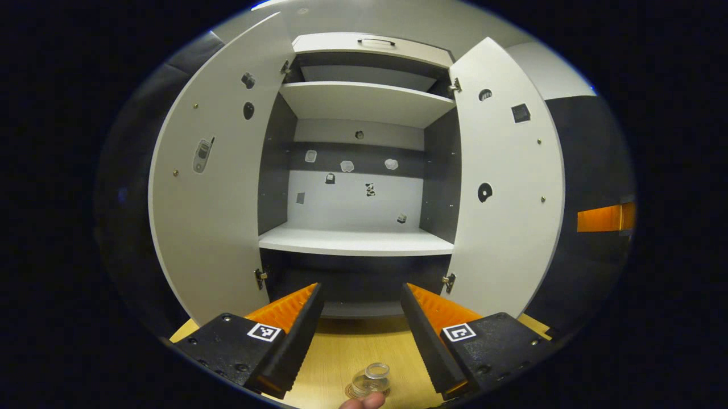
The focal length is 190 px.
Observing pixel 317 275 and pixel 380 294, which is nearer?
pixel 380 294

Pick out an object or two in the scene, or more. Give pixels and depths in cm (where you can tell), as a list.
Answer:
- cabinet shelves [355, 241]: 43.5 cm
- clear bottle [371, 379]
- round coaster [350, 393]

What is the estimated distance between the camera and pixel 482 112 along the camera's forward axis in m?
0.273

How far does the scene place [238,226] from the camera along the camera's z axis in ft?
0.869

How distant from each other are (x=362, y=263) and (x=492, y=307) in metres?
0.481

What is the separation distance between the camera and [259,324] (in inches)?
2.57

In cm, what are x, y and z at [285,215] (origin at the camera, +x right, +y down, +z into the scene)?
(-27.6, 3.1, 59.9)

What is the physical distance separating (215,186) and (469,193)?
472 millimetres

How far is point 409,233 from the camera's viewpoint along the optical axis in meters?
0.570

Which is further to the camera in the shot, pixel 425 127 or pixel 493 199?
pixel 425 127

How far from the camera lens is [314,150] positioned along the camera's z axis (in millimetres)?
611

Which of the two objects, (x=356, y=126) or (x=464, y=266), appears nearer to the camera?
(x=464, y=266)

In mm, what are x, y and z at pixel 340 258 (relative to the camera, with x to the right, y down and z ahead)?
(-81, 207, 623)

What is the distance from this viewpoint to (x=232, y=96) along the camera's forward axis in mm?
171

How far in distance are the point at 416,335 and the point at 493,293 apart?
259 millimetres

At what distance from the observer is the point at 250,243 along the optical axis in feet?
1.016

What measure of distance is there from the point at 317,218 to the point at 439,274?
455mm

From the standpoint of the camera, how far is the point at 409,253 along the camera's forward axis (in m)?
0.377
